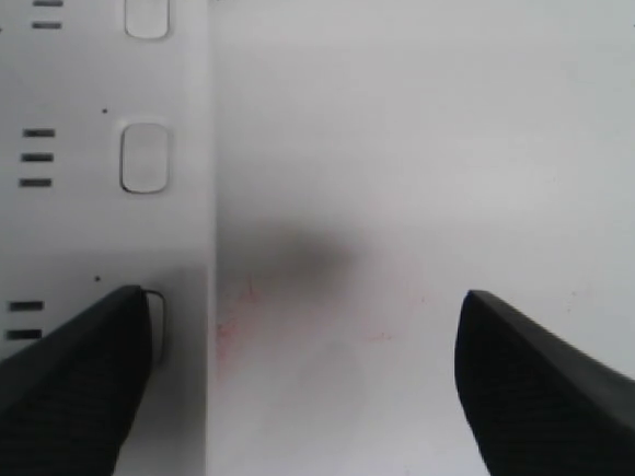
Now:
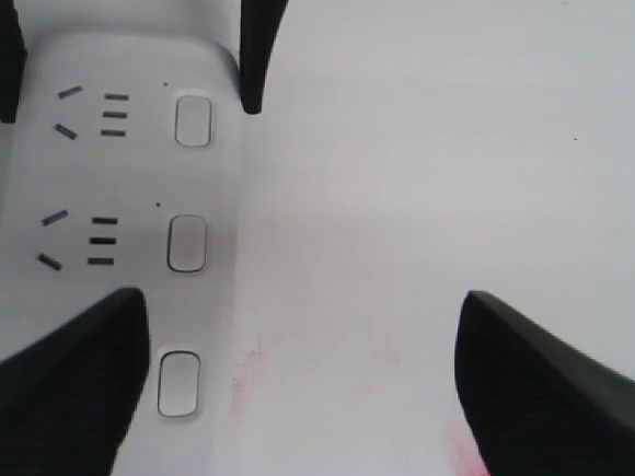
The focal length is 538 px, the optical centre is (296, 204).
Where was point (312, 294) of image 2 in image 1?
[311, 225]
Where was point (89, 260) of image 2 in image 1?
[20, 182]
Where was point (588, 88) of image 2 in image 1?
out of view
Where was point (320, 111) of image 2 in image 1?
[314, 4]
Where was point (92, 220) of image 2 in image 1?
[23, 133]
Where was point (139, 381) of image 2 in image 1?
on the gripper
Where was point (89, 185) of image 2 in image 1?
[17, 90]
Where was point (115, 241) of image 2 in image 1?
[52, 157]
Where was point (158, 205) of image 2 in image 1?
[104, 111]
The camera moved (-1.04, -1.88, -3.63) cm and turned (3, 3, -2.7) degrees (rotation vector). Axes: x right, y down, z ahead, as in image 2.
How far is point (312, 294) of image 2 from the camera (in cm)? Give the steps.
In image 1: (311, 225)
Lens distortion: small
Corrected for the turn = (311, 225) rotated by (-3, -3, 2.7) degrees = (281, 253)
Parallax in y = 253 - 294 = -41 px
Pixels from centre = 253 - 204 = 49 px
Depth = (focal length × move down - pixels from centre × move ahead) / parallax = (538 × (-1.88) - 49 × (-3.63)) / (-41) = (-1011.44 - (-177.87)) / (-41) = -833.57 / (-41) = 20.3 cm
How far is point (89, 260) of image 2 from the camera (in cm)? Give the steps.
In image 1: (20, 182)
Lens distortion: small
Corrected for the turn = (20, 182) rotated by (-3, -3, 2.7) degrees = (-15, 196)
Parallax in x = -15 - 89 = -104 px
Pixels from centre = -15 - 296 = -311 px
Depth = (focal length × move right - pixels from centre × move ahead) / parallax = (538 × (-1.04) - (-311) × (-3.63)) / (-104) = (-559.52 - 1128.93) / (-104) = -1688.45 / (-104) = 16.2 cm
